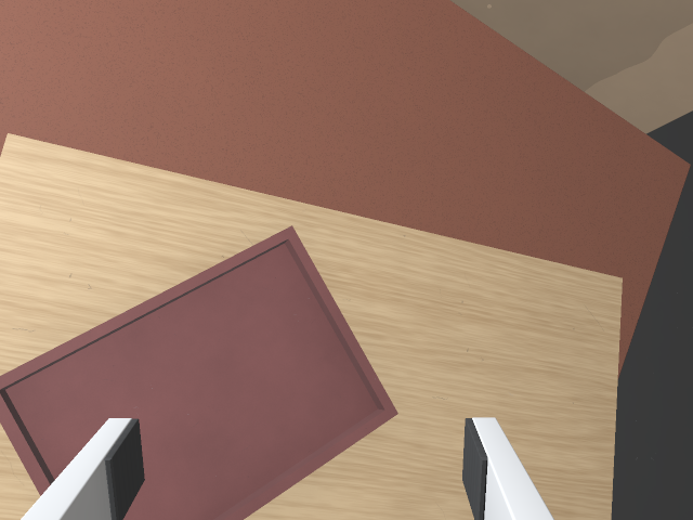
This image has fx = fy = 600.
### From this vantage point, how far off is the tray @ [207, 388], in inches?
16.8 in

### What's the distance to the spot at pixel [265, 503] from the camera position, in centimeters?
40.7 cm

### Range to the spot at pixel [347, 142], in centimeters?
49.4 cm

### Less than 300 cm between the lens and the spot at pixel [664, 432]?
yes

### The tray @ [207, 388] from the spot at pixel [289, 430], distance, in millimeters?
68 mm

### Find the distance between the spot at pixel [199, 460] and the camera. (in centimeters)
41.6 cm

